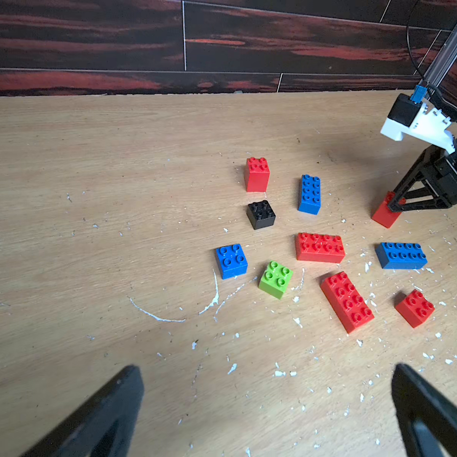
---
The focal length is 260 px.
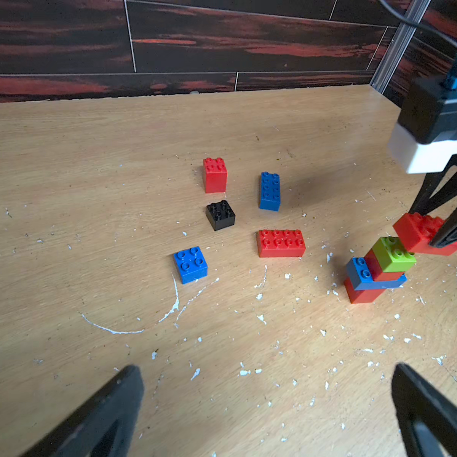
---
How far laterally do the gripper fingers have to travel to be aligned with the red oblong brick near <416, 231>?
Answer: Roughly 5.7 inches right for the red oblong brick near <416, 231>.
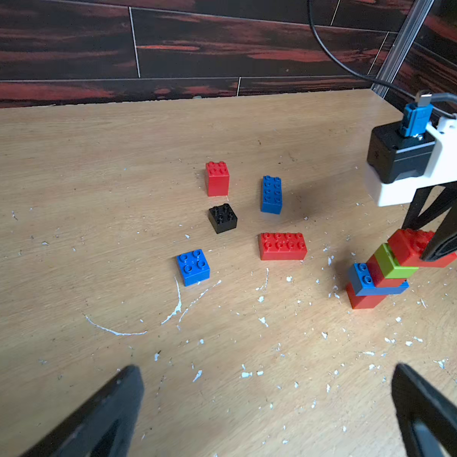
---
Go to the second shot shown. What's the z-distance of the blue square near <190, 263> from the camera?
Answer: 11.9 inches, roughly.
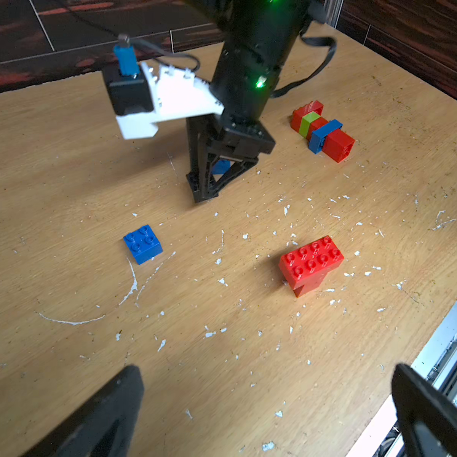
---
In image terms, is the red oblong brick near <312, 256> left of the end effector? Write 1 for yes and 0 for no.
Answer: 0
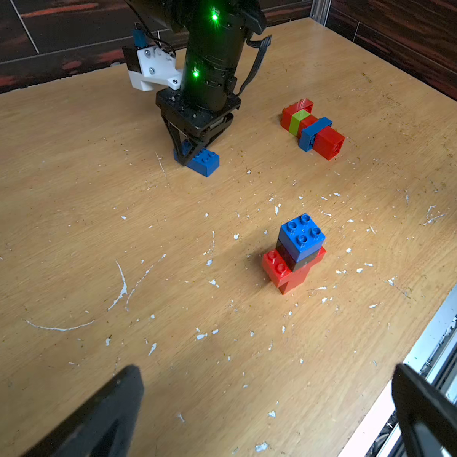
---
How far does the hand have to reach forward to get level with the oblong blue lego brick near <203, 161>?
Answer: About 12.6 inches along the axis.
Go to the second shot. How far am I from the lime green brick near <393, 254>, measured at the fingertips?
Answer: The fingertips are 9.0 inches from the lime green brick near <393, 254>.
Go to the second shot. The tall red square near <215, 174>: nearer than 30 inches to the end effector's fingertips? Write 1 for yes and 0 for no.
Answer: 1
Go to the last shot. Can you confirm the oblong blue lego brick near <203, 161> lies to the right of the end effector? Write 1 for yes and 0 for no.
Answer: 0
